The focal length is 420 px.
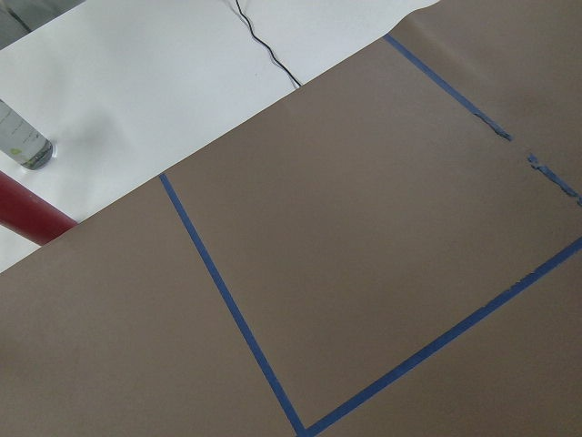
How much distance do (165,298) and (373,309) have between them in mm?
256

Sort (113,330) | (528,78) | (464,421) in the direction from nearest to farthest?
1. (464,421)
2. (113,330)
3. (528,78)

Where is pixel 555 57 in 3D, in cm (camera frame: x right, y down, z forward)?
(36.0, -22.3, 57.5)

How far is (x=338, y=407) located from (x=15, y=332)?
42.8cm

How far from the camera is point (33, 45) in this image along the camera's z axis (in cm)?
100.3

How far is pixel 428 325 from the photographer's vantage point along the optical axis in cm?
45.8

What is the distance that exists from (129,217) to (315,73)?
1.404ft

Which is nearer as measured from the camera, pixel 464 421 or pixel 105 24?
pixel 464 421

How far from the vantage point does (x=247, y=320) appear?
0.501 meters

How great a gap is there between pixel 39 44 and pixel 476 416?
3.783 feet

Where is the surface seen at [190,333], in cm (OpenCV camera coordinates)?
(-12.1, 13.5, 50.6)

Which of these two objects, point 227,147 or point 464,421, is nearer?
point 464,421

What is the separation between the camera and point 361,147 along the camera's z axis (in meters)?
0.573

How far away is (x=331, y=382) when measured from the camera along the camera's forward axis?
0.453 meters

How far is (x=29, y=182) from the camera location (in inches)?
31.95

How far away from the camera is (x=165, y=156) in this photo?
2.543 ft

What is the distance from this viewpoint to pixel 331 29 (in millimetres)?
830

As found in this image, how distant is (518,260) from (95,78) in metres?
0.876

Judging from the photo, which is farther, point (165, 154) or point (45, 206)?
point (165, 154)

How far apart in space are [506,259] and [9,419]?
61.1 cm

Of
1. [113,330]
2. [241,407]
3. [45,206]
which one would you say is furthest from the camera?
[45,206]

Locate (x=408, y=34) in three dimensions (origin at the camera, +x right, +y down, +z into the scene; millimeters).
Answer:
(179, -285, 645)

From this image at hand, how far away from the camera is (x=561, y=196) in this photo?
0.490m
